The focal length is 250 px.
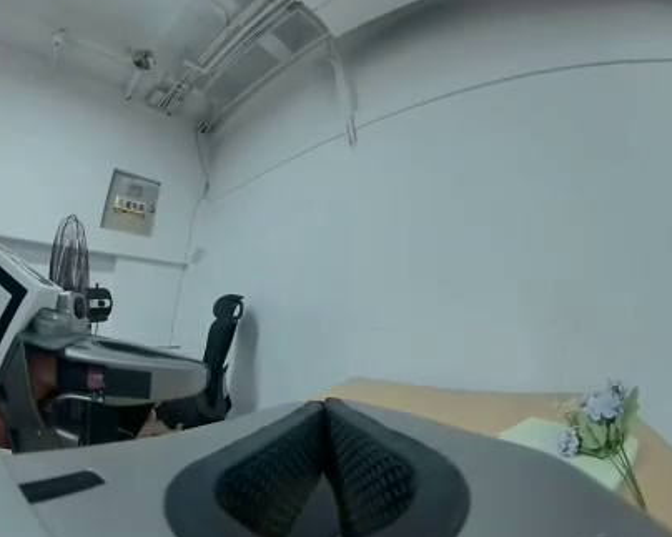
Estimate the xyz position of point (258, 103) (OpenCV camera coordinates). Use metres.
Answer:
(-0.701, -1.522, 2.037)

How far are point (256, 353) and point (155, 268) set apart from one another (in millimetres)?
1312

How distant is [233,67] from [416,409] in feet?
9.00

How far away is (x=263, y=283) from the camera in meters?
1.64

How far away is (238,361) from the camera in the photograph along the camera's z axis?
5.585 ft

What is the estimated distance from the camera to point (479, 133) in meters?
0.97

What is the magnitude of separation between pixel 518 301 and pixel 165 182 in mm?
2751

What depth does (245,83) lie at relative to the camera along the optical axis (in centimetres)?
199.9

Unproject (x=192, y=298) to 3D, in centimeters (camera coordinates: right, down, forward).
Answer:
(-137.2, 28.1, 219.4)

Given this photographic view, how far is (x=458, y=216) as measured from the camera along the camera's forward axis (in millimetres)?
996

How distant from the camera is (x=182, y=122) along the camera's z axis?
2.15 m

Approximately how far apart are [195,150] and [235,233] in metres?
1.20

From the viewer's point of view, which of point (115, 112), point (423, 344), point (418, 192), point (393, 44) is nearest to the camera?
point (423, 344)

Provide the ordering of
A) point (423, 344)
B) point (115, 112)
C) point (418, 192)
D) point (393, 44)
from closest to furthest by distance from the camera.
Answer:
point (423, 344) < point (418, 192) < point (393, 44) < point (115, 112)

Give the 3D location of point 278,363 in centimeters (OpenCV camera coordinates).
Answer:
(-35.2, 58.3, 146.7)

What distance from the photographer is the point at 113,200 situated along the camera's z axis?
1.68m

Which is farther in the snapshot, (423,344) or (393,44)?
(393,44)

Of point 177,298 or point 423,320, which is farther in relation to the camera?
point 177,298

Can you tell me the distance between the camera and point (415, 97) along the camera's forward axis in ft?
3.87

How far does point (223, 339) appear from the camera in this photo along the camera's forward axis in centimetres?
136.2

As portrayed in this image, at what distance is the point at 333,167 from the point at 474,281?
1000 mm

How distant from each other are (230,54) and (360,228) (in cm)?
181.7
